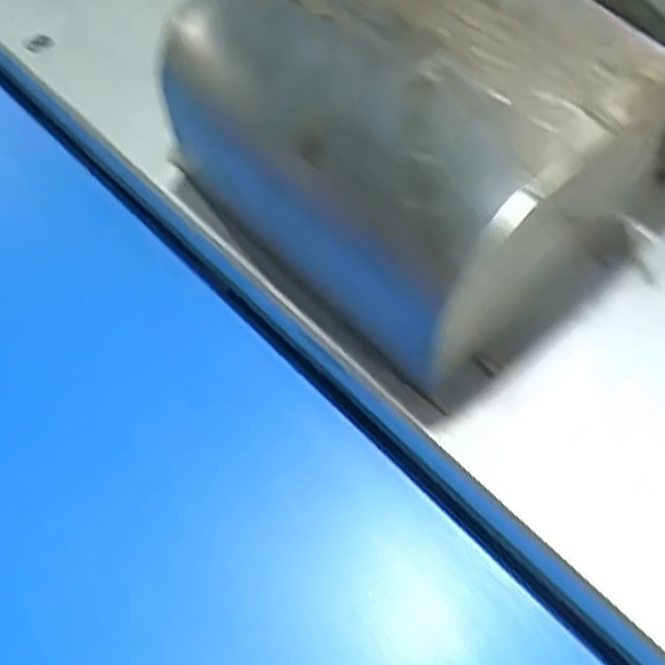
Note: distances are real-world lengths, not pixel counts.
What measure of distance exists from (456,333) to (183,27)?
0.635ft

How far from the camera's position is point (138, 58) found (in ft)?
1.98

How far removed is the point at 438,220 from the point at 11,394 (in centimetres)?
62.9

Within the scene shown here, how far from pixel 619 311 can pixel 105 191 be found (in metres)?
0.25

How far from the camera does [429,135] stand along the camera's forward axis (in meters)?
0.38

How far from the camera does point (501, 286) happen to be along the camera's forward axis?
1.272 feet

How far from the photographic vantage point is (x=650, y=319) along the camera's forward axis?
448 millimetres

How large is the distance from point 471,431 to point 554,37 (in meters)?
0.18

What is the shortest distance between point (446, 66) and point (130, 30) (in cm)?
26.6

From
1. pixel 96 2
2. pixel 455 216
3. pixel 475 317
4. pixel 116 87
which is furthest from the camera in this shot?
pixel 116 87

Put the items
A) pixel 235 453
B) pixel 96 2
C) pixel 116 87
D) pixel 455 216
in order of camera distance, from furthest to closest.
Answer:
pixel 235 453 → pixel 116 87 → pixel 96 2 → pixel 455 216

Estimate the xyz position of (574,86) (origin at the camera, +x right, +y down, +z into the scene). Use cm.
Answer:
(10.6, -10.8, 39.8)

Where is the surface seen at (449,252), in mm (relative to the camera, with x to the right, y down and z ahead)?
(47, -32, 365)

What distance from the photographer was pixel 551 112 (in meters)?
0.40

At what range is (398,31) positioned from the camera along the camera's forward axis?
401 mm

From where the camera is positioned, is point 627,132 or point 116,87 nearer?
point 627,132

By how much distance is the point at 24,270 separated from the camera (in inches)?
24.55

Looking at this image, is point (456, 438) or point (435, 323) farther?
point (456, 438)

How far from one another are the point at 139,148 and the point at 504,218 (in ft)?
1.29

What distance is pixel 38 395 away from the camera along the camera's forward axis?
0.86m

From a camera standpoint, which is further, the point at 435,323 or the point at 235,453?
the point at 235,453

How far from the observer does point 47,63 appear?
1.741 feet

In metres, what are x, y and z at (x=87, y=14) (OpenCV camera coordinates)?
(-0.144, -0.186, 0.523)
